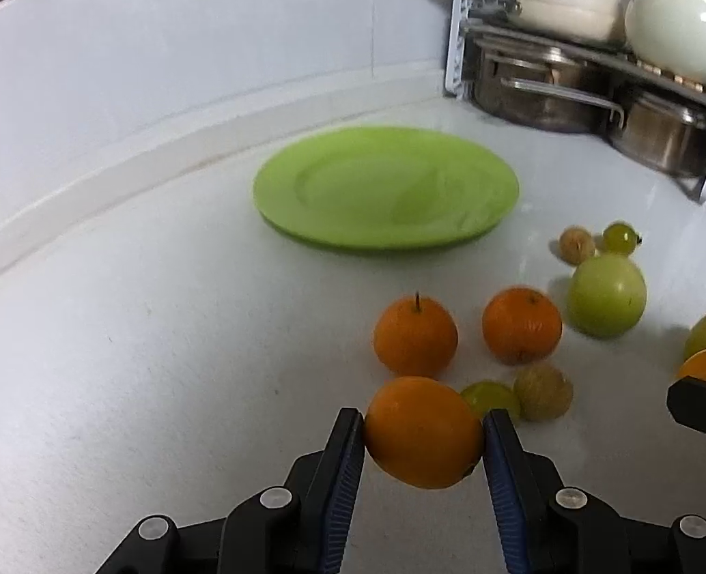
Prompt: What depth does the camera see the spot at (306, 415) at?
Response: The depth of the spot at (306, 415) is 0.193m.

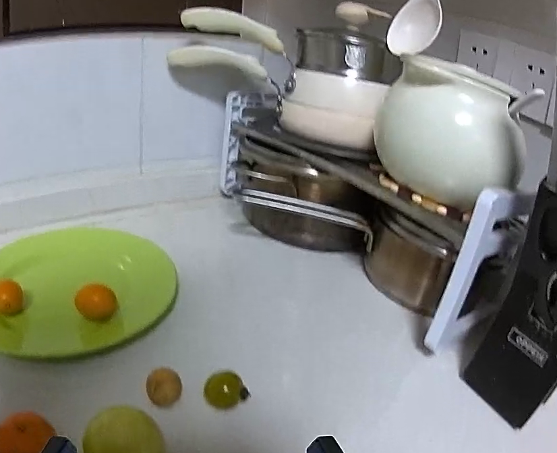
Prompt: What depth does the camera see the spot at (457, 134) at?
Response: The depth of the spot at (457, 134) is 0.330m.

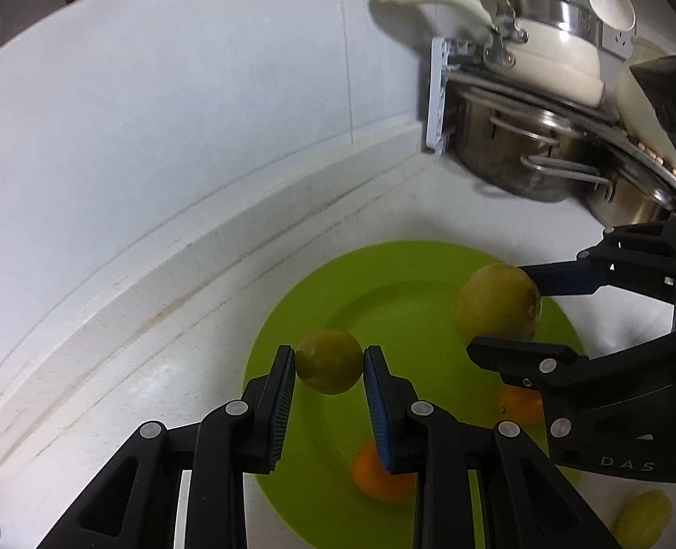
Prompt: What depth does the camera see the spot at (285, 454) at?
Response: The depth of the spot at (285, 454) is 0.124m.

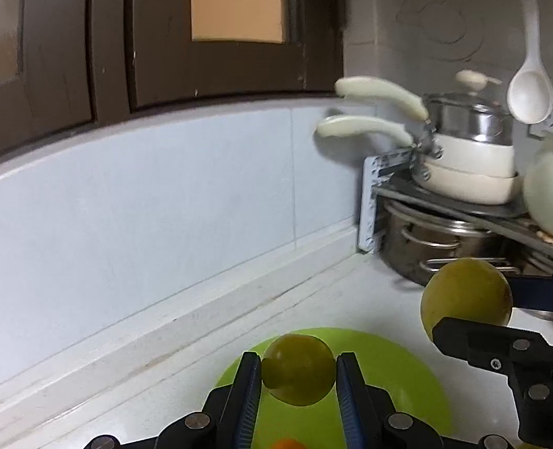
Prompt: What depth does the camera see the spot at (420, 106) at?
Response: The depth of the spot at (420, 106) is 0.368m.

